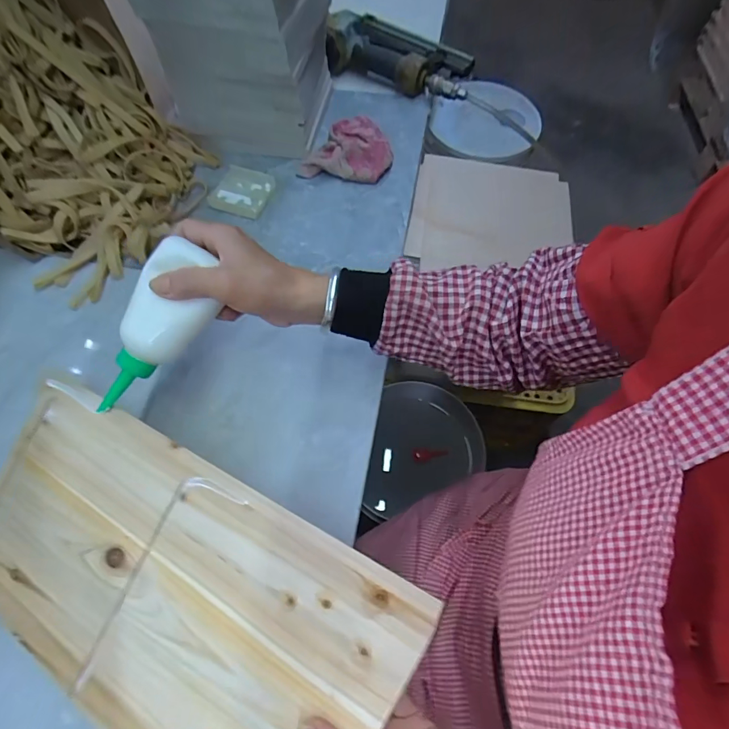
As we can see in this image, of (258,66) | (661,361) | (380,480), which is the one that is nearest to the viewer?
(661,361)

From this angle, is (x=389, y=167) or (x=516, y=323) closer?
(x=516, y=323)

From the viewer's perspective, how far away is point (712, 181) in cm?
22.5

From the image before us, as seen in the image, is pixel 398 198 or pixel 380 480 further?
pixel 380 480

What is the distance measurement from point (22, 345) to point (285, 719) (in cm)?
47.8

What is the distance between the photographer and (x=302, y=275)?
35.4cm

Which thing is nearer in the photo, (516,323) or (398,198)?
(516,323)

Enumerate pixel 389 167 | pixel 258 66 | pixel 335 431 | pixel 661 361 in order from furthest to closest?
pixel 389 167
pixel 258 66
pixel 335 431
pixel 661 361

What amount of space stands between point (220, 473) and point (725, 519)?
303 millimetres

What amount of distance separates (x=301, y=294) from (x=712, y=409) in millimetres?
274

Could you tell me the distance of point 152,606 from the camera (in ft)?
1.02

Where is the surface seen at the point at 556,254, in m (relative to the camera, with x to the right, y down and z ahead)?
(0.152, -0.087, 0.333)

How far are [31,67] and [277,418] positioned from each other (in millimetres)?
518

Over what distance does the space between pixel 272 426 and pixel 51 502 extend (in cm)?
19.1

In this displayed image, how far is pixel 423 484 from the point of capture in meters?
1.21

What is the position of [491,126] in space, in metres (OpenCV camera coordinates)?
(0.342, -0.640, 1.133)

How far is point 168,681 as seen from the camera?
0.982 feet

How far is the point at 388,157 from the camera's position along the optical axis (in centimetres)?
58.9

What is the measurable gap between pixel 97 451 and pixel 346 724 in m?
0.27

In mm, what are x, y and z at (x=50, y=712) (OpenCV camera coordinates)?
(-247, 274, 332)

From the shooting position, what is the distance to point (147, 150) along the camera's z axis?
55.5cm

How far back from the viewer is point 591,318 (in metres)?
0.29

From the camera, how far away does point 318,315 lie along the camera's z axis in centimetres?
36.8
